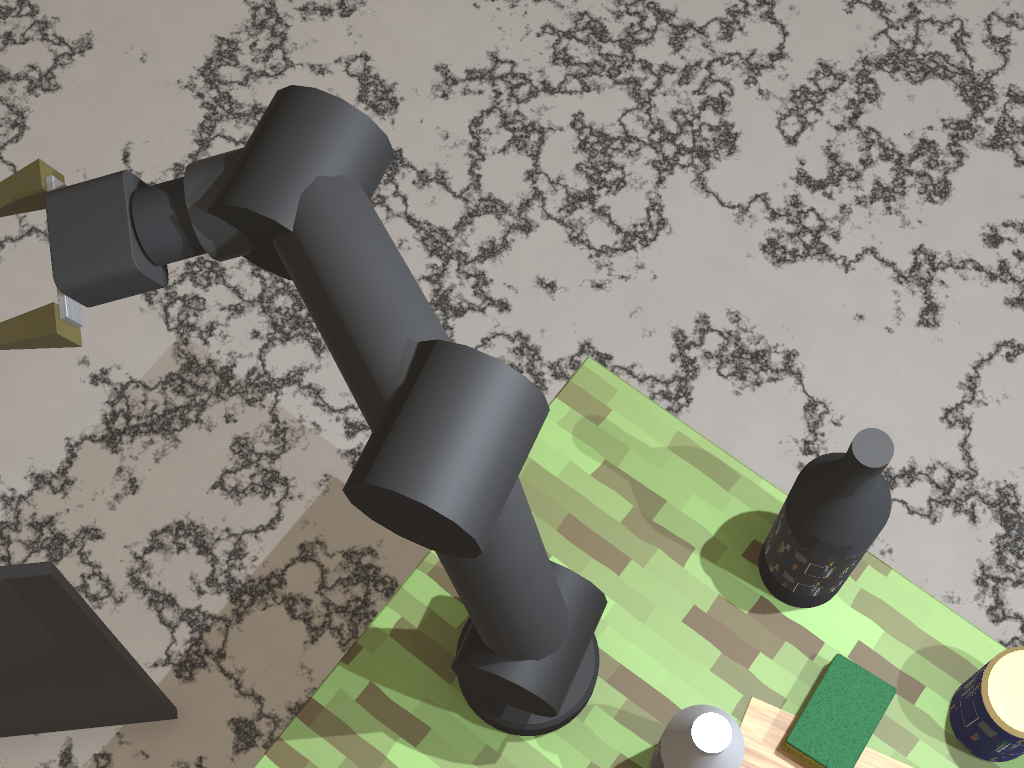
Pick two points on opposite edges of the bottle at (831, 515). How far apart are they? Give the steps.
Physical size ≈ 7.2 cm
Edges: (789, 493), (874, 538)
Size in pixels = √((874 − 789)² + (538 − 493)²) = 96 px
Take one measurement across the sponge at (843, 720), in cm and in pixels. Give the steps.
Physical size ≈ 5.8 cm
Edges: (807, 700), (870, 736)
Size in pixels = √((870 − 807)² + (736 − 700)²) = 73 px
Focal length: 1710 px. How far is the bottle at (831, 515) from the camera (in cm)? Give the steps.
Depth = focal length × physical size ÷ size in pixels = 1710 × 7.2 ÷ 96 = 128.2 cm
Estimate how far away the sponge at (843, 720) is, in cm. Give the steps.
Depth = focal length × physical size ÷ size in pixels = 1710 × 5.8 ÷ 73 = 135.9 cm
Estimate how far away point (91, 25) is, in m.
2.80
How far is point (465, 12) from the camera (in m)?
2.81
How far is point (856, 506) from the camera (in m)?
1.27
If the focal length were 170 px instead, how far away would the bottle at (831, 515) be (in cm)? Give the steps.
Depth = focal length × physical size ÷ size in pixels = 170 × 7.2 ÷ 96 = 12.8 cm
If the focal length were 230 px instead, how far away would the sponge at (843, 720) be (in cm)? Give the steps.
Depth = focal length × physical size ÷ size in pixels = 230 × 5.8 ÷ 73 = 18.3 cm
